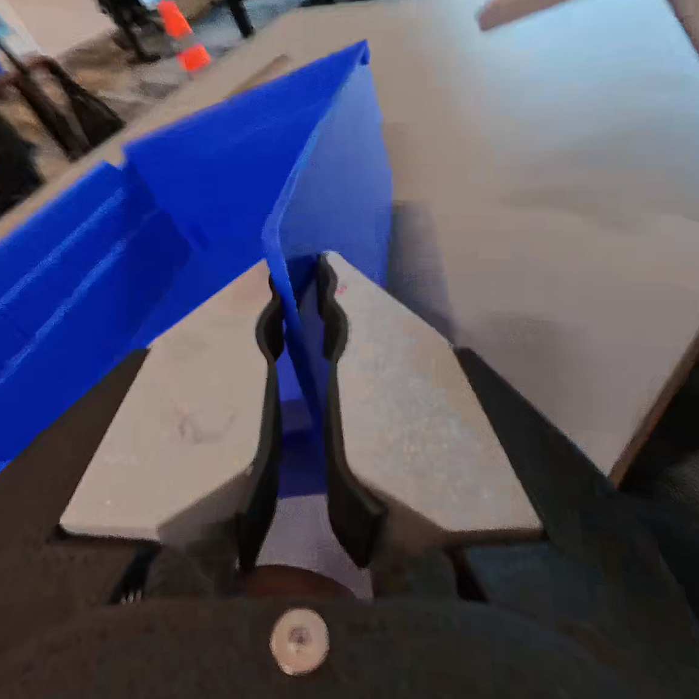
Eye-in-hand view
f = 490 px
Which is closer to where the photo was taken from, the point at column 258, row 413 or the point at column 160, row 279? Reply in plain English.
Going with the point at column 258, row 413.
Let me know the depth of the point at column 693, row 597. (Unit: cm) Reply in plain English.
Somewhere near 35.7 cm.
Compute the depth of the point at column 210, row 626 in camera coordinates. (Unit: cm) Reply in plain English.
It's 5.3 cm away.
